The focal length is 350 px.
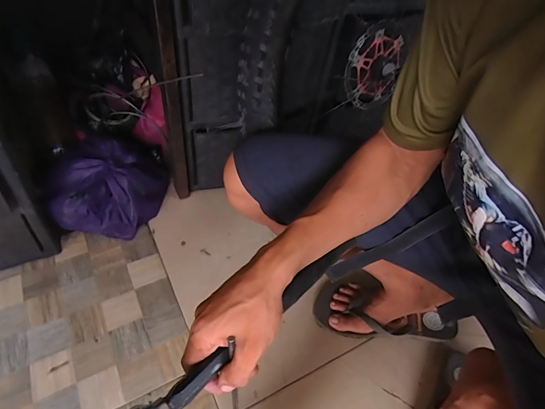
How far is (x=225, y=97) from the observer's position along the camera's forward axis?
715 mm

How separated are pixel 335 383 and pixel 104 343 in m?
0.432

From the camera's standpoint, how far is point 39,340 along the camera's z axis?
24.36 inches

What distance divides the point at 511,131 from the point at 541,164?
0.088 ft

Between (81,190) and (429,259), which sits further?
(81,190)

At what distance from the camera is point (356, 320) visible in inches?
26.68

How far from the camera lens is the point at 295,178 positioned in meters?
0.473

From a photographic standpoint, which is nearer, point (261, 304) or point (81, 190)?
point (261, 304)

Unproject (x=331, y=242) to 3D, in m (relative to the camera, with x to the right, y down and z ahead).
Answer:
(0.064, 0.041, 0.381)

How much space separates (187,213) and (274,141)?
429 mm

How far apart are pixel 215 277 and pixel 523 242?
0.610 metres

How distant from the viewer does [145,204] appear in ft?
2.535

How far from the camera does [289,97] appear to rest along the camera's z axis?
2.580 ft

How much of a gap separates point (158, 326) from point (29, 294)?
26.6 centimetres

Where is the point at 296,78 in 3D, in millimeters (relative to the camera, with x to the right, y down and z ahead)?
(52, -278, 766)

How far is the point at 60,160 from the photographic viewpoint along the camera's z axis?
0.764m

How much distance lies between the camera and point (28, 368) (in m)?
0.589

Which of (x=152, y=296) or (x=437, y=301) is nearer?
(x=437, y=301)

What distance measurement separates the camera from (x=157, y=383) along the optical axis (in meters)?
0.600

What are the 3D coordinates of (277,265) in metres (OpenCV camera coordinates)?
(0.004, 0.059, 0.334)

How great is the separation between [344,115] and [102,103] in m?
0.644

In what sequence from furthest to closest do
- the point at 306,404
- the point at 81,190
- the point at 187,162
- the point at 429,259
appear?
1. the point at 187,162
2. the point at 81,190
3. the point at 306,404
4. the point at 429,259

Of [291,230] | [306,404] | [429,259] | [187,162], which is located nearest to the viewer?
[291,230]
